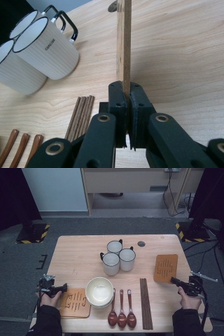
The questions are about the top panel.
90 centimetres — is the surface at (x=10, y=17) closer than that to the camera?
No.

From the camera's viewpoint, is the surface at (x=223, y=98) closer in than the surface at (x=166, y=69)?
Yes.

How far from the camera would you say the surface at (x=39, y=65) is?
27.5 centimetres.

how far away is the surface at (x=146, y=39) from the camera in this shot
26.1 centimetres.

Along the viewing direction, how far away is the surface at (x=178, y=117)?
17.1 centimetres.

